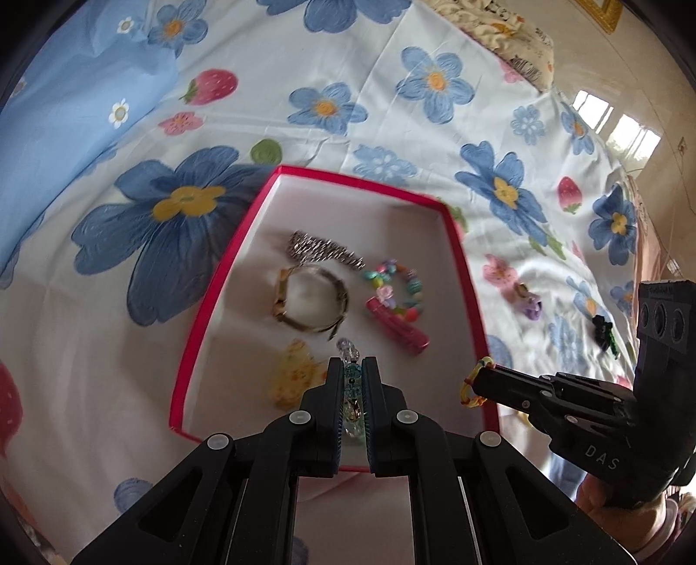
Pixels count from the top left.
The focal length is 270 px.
The bed sheet seen at (270, 78) is how far from the camera?
36.3 cm.
Could you check which is nearer to the camera, the spot at pixel (340, 191) or the spot at pixel (417, 131)?
The spot at pixel (340, 191).
Figure out whether the spot at pixel (446, 199) or the spot at pixel (307, 358) is nearer the camera.
The spot at pixel (307, 358).
Depth ordering question: the spot at pixel (363, 169) in front of the spot at pixel (140, 237) relative to the camera? Write 1 for yes and 0 for no.
0
What's the camera depth reading for the spot at pixel (456, 85)?
39.5 cm.
What's the 3D distance the bed sheet seen at (270, 78) to the spot at pixel (340, 191)?
32.6 cm.
